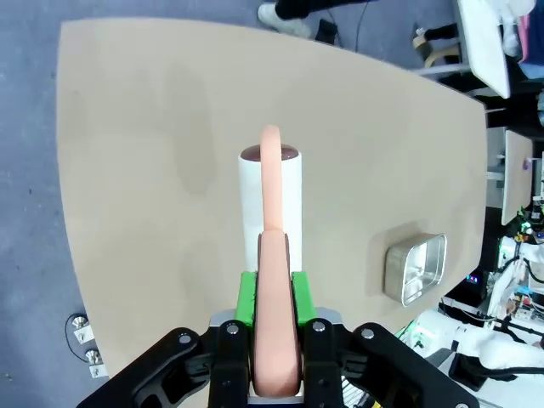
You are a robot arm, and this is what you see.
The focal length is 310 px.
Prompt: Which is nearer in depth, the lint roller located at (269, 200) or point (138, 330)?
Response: the lint roller located at (269, 200)

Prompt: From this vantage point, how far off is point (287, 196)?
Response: approximately 18.3 centimeters

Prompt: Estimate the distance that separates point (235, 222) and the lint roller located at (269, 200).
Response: approximately 23.1 centimeters

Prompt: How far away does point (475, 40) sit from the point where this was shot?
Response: approximately 83.7 centimeters

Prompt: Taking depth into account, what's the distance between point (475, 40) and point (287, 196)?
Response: approximately 116.6 centimeters

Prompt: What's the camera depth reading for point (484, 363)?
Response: approximately 73.0 centimeters

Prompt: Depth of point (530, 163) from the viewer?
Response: approximately 189.3 centimeters

